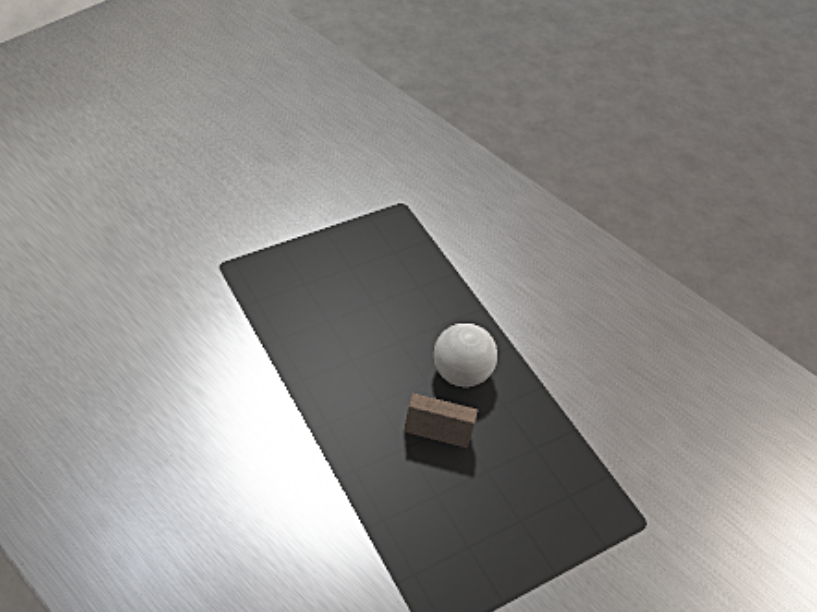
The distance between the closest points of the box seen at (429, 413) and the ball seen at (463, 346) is 39 mm.
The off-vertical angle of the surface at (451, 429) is 0°.
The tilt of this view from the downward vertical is 39°.
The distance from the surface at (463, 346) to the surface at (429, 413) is 80 mm.
